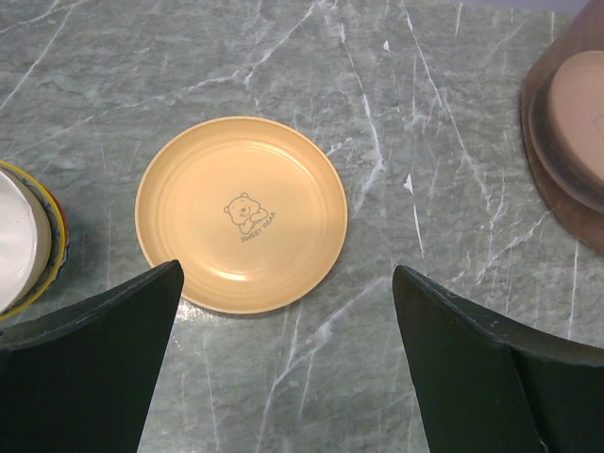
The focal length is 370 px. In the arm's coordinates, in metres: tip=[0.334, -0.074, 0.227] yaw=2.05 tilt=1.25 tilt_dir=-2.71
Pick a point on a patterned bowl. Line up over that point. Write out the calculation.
Patterned bowl: at (59, 249)
Going straight down, the gripper lands at: (257, 327)
Gap right in the image ≈ -0.152 m
Gap up in the image ≈ 0.043 m
Image right, in the arm's axes = (cos(yaw), sin(yaw)) = (cos(2.05), sin(2.05)) = (-0.461, 0.887)
Image up, in the arm's axes = (-sin(yaw), cos(yaw)) = (-0.887, -0.461)
Move = gap right * image right + gap up * image up = -0.152 * (-0.461, 0.887) + 0.043 * (-0.887, -0.461) = (0.032, -0.155) m
Goal = tip + move = (0.334, -0.074) + (0.032, -0.155) = (0.366, -0.229) m
Distance to move = sqrt(0.032^2 + (-0.155)^2) = 0.158 m
Lined up to begin with (within 0.02 m)? 0.158 >= 0.02, so no
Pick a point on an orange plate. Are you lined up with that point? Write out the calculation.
Orange plate: at (242, 198)
Going straight down, the gripper lands at: (257, 327)
Gap right in the image ≈ -0.024 m
Gap up in the image ≈ 0.126 m
Image right, in the arm's axes = (cos(yaw), sin(yaw)) = (cos(2.05), sin(2.05)) = (-0.461, 0.887)
Image up, in the arm's axes = (-sin(yaw), cos(yaw)) = (-0.887, -0.461)
Move = gap right * image right + gap up * image up = -0.024 * (-0.461, 0.887) + 0.126 * (-0.887, -0.461) = (-0.101, -0.079) m
Goal = tip + move = (0.334, -0.074) + (-0.101, -0.079) = (0.233, -0.153) m
Distance to move = sqrt((-0.101)^2 + (-0.079)^2) = 0.128 m
Lined up (within 0.02 m)? 0.128 >= 0.02, so no
